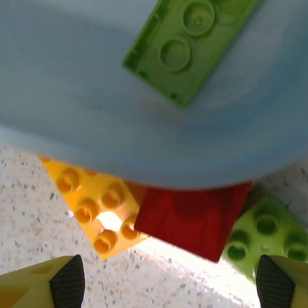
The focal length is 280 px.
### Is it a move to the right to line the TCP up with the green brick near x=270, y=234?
yes

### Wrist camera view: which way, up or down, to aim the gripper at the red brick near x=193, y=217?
up

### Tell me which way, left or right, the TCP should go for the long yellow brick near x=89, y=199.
left

